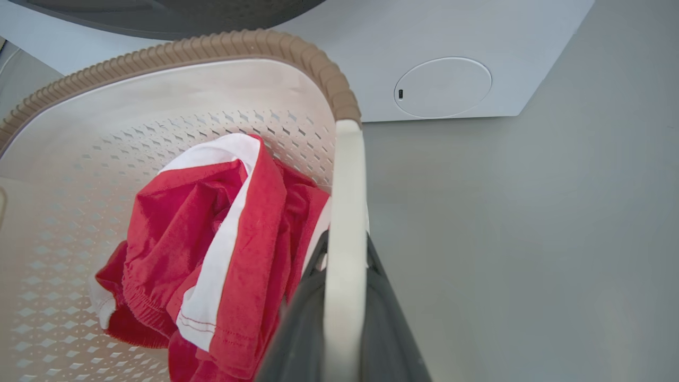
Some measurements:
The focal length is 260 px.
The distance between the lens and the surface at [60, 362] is 7.8in.
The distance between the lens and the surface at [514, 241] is 8.8in.
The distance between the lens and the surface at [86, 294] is 8.9in.
